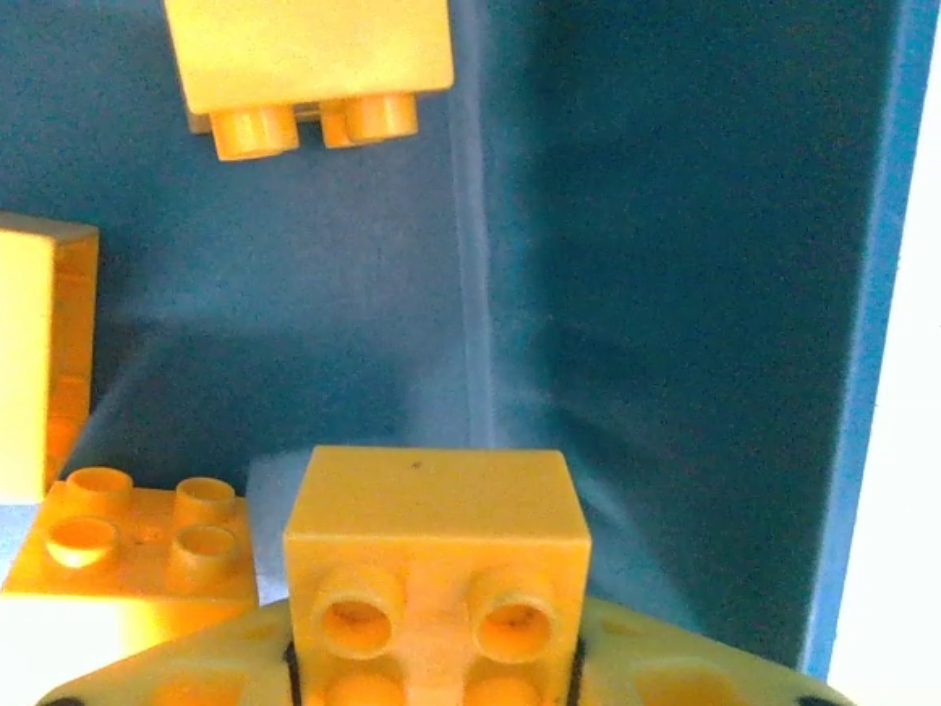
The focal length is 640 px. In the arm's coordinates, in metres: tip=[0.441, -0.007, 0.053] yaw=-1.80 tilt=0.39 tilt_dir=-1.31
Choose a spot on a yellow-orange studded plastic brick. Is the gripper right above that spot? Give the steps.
Yellow-orange studded plastic brick: at (263, 63)
Spot straight below the gripper: (434, 630)
Error right in the picture ≈ -0.018 m
Error up in the picture ≈ 0.076 m
Picture right, in the arm's axes = (cos(yaw), sin(yaw)) = (cos(-1.80), sin(-1.80)) = (-0.227, -0.974)
Picture up, in the arm's axes = (-sin(yaw), cos(yaw)) = (0.974, -0.227)
Move = error right × picture right + error up × picture up = -0.018 × (-0.227, -0.974) + 0.076 × (0.974, -0.227) = (0.078, 0.000) m
Target = tip + move = (0.441, -0.007) + (0.078, 0.000) = (0.519, -0.007) m
Length of the move = √(0.078² + 0.000²) = 0.078 m
Lined up (within 0.02 m)? 0.078 ≥ 0.02, so no
